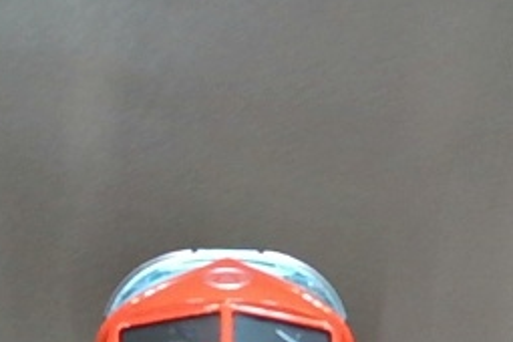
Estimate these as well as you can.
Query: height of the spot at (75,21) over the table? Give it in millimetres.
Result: about 0 millimetres
